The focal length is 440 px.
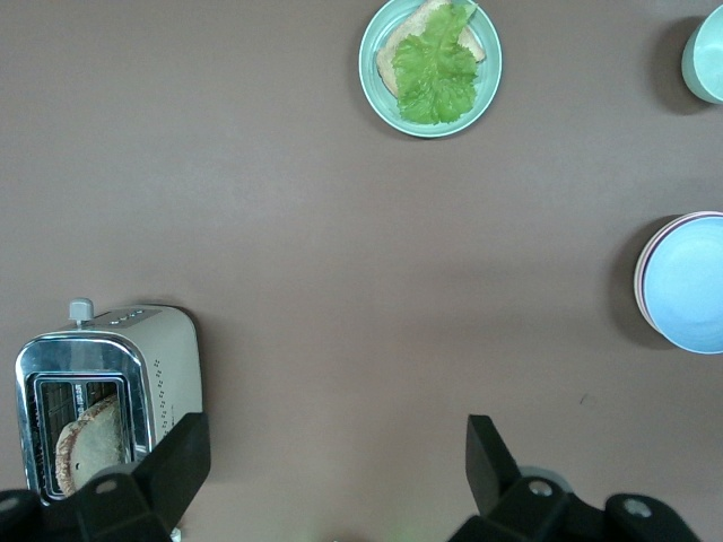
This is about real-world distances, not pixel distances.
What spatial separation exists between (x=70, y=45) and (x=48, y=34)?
32mm

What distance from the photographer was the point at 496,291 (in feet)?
2.184

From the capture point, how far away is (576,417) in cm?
69.3

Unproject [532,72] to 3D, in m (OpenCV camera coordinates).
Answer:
(0.241, -0.292, 0.625)

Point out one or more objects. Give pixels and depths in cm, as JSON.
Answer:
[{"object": "blue plate", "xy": [690, 285], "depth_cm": 64.6}]

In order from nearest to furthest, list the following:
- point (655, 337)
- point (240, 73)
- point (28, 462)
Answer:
1. point (28, 462)
2. point (240, 73)
3. point (655, 337)

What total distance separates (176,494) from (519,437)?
0.675 m

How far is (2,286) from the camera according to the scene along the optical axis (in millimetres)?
655

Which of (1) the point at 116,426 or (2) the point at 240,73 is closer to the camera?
(1) the point at 116,426

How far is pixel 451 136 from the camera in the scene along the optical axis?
635 mm

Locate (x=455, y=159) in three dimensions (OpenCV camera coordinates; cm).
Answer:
(13.3, -17.0, 64.0)

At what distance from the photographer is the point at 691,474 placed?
70.7 centimetres

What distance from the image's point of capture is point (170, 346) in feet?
1.869

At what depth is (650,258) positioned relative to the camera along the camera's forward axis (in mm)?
619

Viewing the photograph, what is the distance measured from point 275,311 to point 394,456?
30.1cm

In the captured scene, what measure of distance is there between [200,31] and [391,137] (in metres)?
0.307

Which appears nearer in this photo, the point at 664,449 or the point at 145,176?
the point at 145,176

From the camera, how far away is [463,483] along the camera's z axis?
0.706 m
